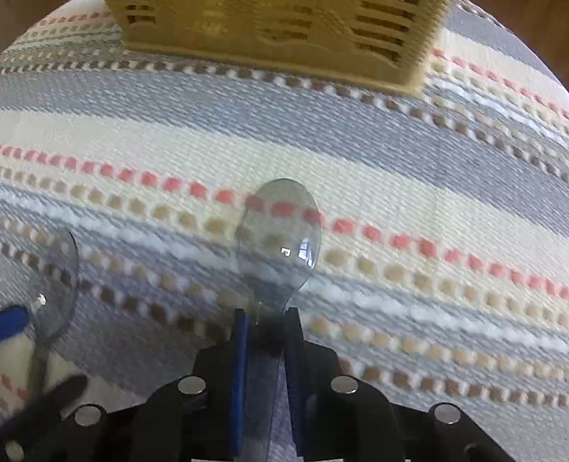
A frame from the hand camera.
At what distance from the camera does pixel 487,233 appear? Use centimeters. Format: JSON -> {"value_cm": 14.0}
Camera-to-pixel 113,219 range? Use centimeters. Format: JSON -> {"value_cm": 14.1}
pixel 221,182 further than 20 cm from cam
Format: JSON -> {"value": false}
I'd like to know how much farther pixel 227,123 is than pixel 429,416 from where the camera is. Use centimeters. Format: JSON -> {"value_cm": 9.0}
